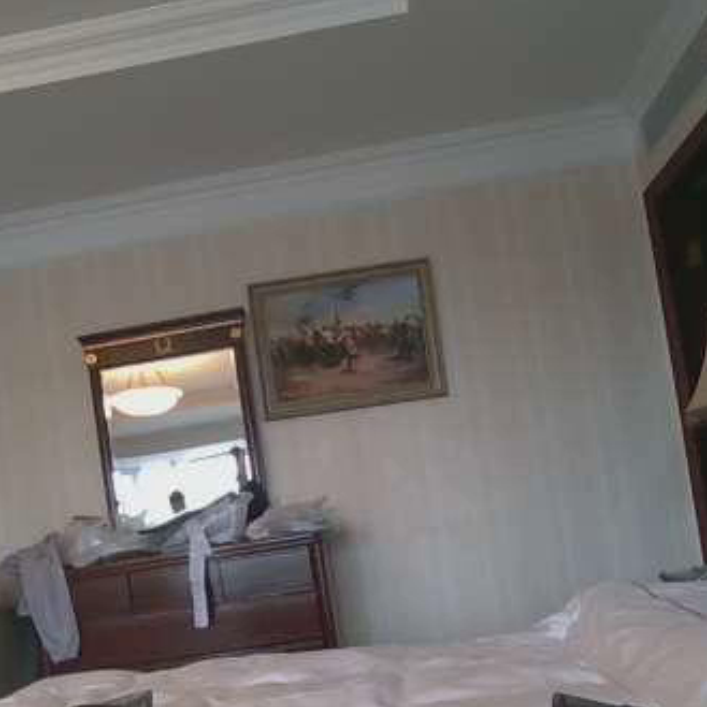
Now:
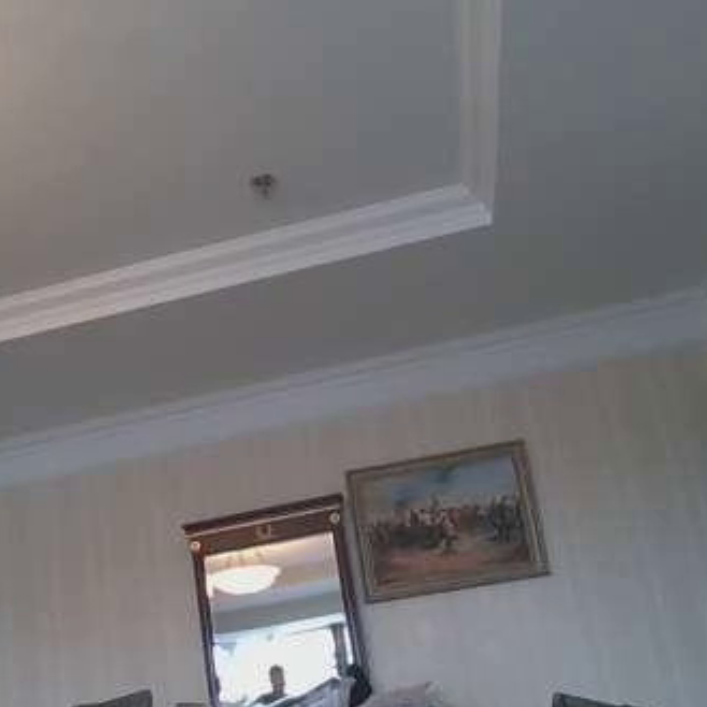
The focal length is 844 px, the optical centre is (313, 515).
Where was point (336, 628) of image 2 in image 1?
[238, 452]
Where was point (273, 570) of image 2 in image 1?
[175, 392]
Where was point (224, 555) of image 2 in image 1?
[122, 371]
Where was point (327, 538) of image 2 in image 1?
[228, 355]
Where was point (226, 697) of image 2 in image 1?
[125, 511]
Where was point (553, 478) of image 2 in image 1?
[456, 298]
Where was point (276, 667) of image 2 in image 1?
[177, 492]
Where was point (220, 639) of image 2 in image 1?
[121, 463]
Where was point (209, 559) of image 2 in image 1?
[106, 375]
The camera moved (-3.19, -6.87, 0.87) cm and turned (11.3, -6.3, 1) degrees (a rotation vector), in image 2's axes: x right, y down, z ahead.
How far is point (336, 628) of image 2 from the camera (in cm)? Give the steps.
Match in image 1: (238, 452)
Lens distortion: small
Without the rotation = (238, 452) rotated by (-11.3, 6.3, -1) degrees = (332, 620)
Shift in y = 620 − 628 = -8 px, too small to triangulate
Estimated depth ≈ 373.0 cm
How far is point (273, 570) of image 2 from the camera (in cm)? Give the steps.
Match in image 1: (175, 392)
Lens distortion: small
Without the rotation = (175, 392) rotated by (-11.3, 6.3, -1) degrees = (269, 562)
Shift in y = 562 − 570 = -8 px, too small to triangulate
Estimated depth ≈ 383.7 cm
